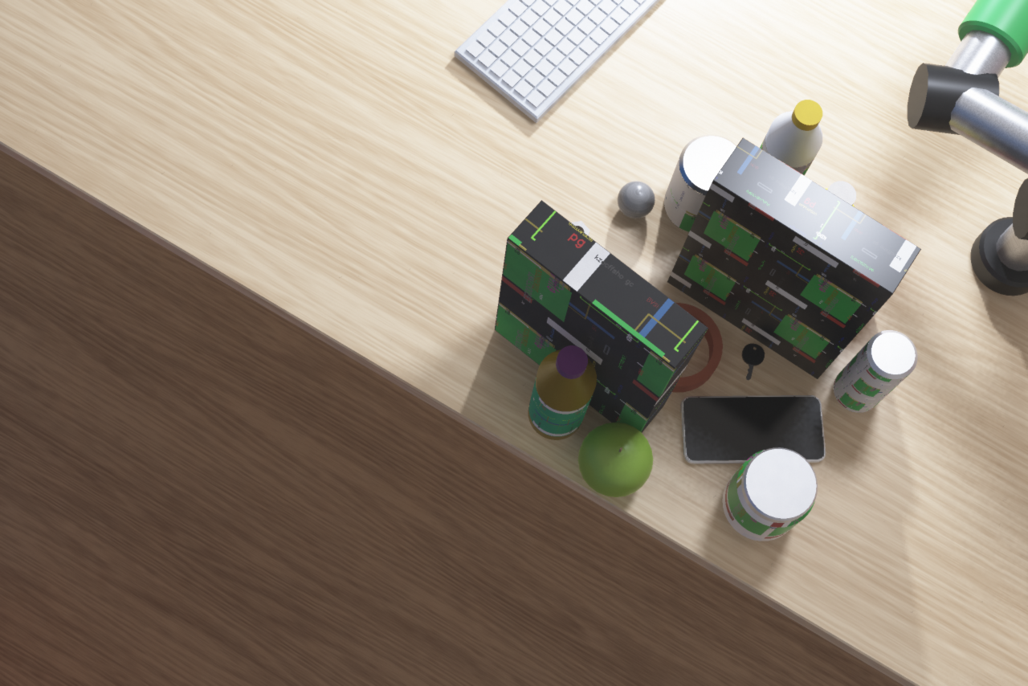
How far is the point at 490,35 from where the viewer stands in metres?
1.67

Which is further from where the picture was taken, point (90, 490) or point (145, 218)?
point (90, 490)

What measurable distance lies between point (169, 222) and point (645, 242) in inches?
21.19

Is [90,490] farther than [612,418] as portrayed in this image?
Yes

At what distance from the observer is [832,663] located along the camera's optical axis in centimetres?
230.2

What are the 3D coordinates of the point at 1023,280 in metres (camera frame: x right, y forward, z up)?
(0.572, 1.594, 0.070)

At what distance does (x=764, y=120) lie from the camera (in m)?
1.68

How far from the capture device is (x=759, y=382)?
157.4 cm

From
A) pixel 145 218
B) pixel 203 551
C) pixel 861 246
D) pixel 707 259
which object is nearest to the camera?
pixel 861 246

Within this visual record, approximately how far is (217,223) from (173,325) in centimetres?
86.6

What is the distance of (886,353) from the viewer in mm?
1450

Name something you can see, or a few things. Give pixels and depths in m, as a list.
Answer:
- key [752, 357]: 1.580 m
- box [788, 259]: 1.390 m

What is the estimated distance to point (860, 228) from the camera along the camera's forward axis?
4.404 ft

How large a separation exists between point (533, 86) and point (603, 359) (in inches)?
16.13

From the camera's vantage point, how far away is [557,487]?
236.9 cm

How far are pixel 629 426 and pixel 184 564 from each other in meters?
1.07

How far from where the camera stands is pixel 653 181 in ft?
5.40

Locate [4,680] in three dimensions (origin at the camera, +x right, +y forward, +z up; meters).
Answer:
(-0.797, 2.218, -0.528)
